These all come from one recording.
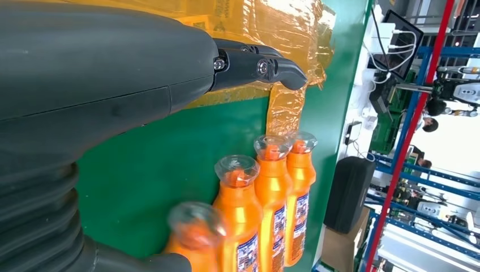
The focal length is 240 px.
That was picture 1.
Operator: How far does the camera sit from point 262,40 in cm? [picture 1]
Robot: ~33.4 cm.
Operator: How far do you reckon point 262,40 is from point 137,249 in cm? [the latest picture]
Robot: ~30.4 cm.
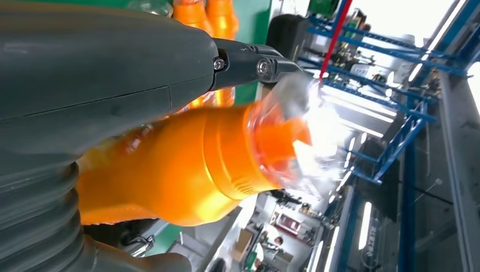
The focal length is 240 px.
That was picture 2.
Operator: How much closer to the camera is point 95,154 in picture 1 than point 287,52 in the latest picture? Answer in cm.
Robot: 64.8 cm.
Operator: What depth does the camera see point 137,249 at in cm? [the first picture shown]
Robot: ~27.7 cm.
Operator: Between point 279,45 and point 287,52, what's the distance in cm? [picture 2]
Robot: ~3.6 cm.
